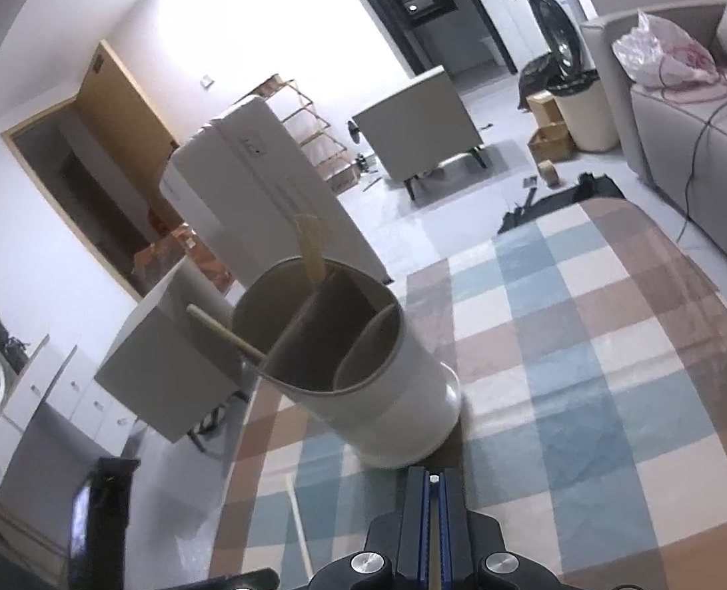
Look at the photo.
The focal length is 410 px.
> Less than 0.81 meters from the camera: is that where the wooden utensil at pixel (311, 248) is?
Yes.
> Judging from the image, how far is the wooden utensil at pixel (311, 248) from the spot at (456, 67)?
4.20 meters.
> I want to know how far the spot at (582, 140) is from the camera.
1.26 meters.
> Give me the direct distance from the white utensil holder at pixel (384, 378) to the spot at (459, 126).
1.54 meters.
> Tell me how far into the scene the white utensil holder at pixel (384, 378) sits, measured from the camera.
0.27 meters.
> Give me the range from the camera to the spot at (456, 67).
3.70 meters.
